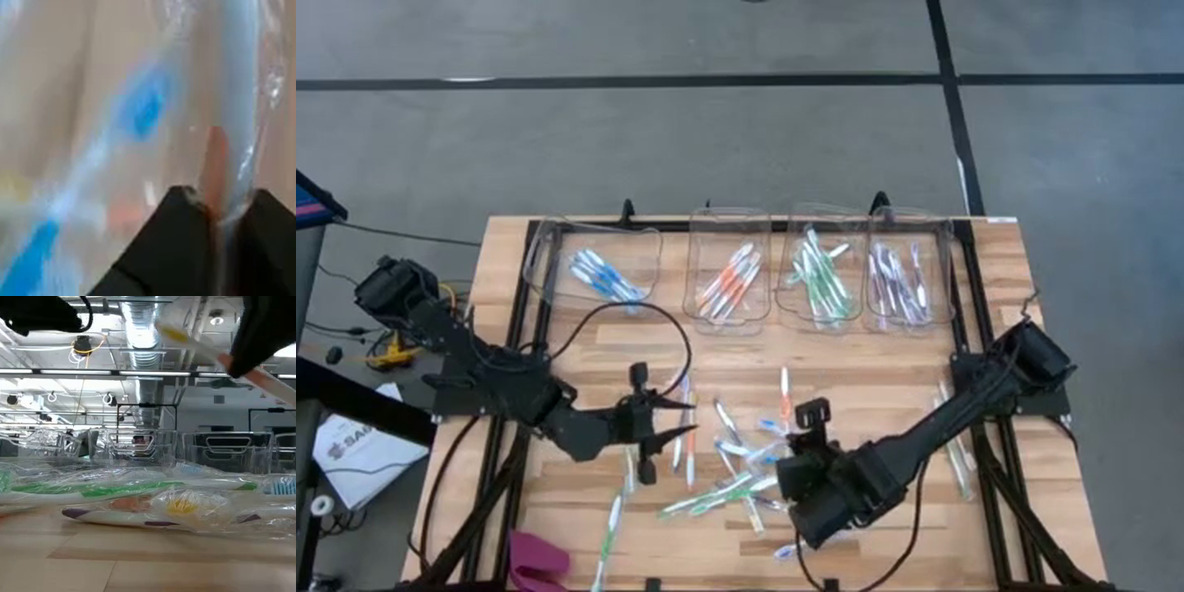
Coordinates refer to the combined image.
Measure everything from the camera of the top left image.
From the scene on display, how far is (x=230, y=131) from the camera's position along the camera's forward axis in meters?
0.101

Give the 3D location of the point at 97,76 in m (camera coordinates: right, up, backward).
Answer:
(-0.019, 0.027, -0.239)

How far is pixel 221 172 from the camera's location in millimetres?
100

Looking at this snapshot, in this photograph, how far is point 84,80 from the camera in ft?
0.773

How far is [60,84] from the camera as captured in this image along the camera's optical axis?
0.230 metres

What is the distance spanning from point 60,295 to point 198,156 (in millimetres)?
80

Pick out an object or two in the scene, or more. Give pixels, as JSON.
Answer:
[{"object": "wrapped toothbrush", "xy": [221, 44]}]

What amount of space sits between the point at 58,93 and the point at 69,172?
0.094 feet

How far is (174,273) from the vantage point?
74 mm

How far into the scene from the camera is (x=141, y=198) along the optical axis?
25.2 centimetres

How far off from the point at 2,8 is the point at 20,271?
0.293 feet

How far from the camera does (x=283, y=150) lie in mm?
298

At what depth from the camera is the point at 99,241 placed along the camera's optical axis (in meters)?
0.241

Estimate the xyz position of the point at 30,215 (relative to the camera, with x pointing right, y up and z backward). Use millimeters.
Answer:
(-40, -23, -224)

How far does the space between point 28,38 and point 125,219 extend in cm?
7.7
